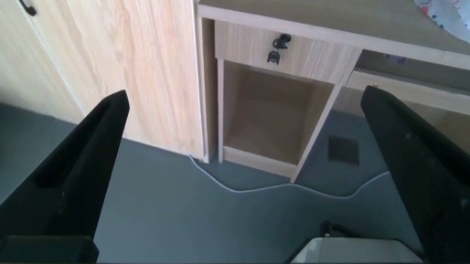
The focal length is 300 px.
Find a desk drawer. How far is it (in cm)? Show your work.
Position in the image: (320, 60)
Edges: (216, 40), (353, 67)
Apparent size = sqrt((353 - 216)**2 + (67 - 40)**2) = 140 px
Physical size ~ 29.6 cm
Depth = focal length * physical size / apparent size = 300 * 29.6 / 140 = 63.4 cm
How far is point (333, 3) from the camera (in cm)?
62.4
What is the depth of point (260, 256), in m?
0.970
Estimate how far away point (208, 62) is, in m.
0.743
